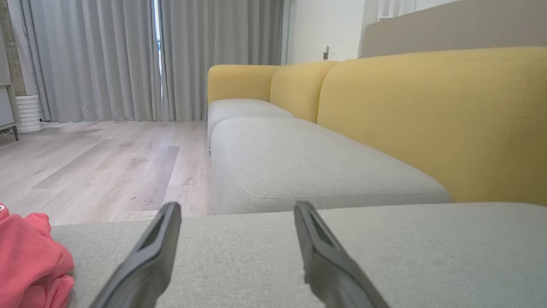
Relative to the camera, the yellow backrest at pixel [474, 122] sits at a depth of 0.78 metres.
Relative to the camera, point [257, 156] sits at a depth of 0.86 metres.
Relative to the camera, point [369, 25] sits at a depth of 1.86 metres.
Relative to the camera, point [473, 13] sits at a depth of 1.18 metres.
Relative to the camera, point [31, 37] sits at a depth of 2.92 metres.
